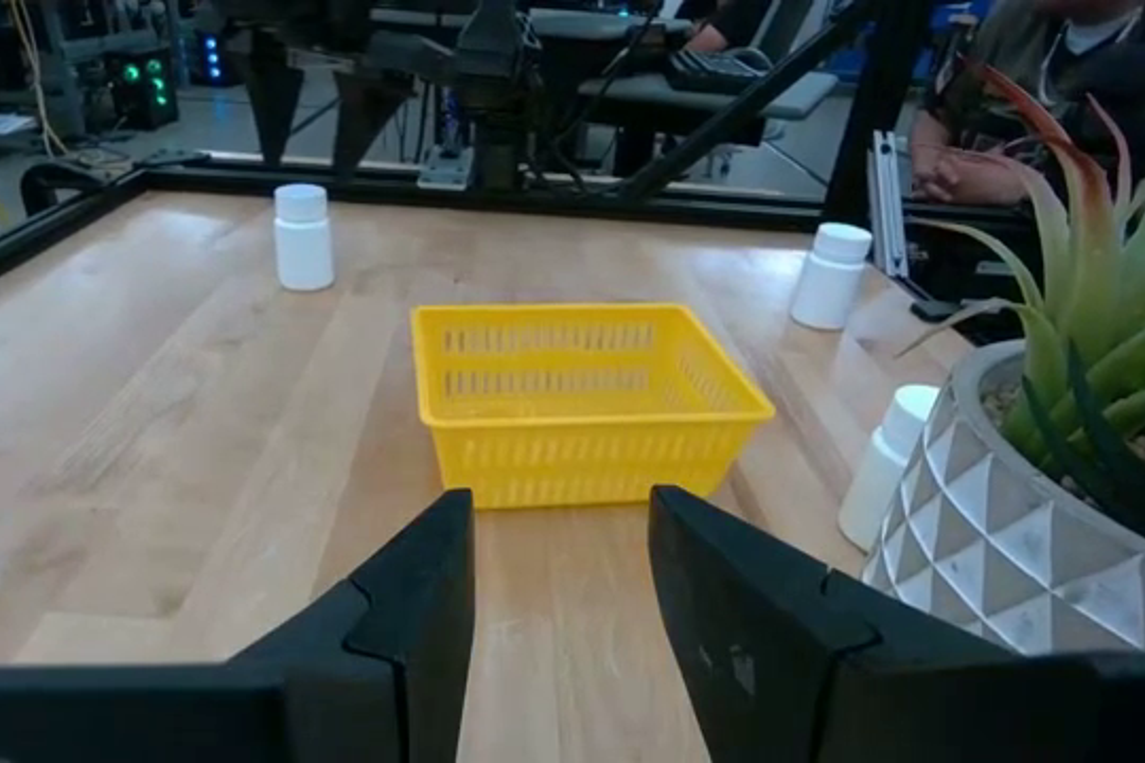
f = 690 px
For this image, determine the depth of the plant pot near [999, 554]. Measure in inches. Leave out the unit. 6.1
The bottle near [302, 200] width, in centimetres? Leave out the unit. 3.8
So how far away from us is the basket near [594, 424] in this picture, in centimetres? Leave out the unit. 28.9
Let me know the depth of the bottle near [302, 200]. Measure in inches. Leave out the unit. 19.1
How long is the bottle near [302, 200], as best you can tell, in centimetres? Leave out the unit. 7.6
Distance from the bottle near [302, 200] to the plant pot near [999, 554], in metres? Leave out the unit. 0.449
